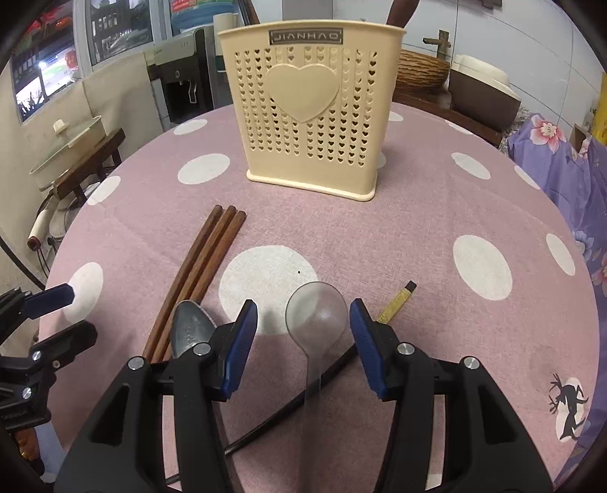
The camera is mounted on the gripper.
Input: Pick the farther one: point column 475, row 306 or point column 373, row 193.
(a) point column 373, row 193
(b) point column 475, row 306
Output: (a) point column 373, row 193
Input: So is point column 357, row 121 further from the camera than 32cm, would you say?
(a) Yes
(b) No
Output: (b) No
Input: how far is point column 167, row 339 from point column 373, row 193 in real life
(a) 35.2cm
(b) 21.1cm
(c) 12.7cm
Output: (b) 21.1cm
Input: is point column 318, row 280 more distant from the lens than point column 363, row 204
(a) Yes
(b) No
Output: (b) No
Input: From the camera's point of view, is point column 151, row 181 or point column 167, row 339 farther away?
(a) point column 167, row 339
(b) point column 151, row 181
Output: (b) point column 151, row 181
